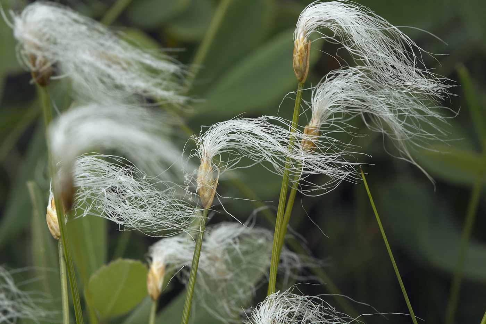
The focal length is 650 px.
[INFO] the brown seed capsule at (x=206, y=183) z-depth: 2.9 inches
